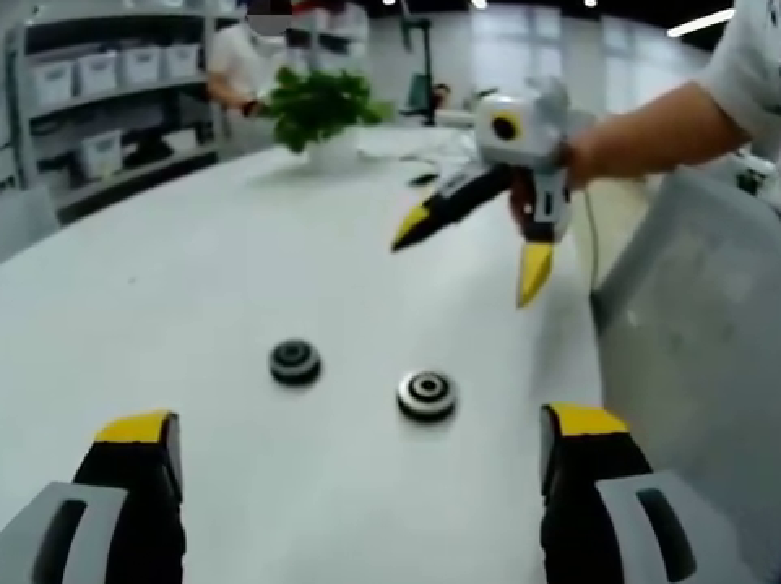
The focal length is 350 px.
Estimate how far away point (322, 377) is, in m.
0.271
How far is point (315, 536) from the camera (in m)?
0.149
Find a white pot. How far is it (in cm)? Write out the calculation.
Position in the image: (335, 154)
Edge pixels: (308, 163), (356, 146)
Apparent size = √((356 − 308)² + (163 − 146)²) = 51 px
Real size ≈ 14.0 cm
Depth = focal length × real size / apparent size = 350 × 14.0 / 51 = 96.1 cm
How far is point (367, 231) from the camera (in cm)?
53.7
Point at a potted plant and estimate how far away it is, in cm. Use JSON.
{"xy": [317, 106], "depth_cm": 81.6}
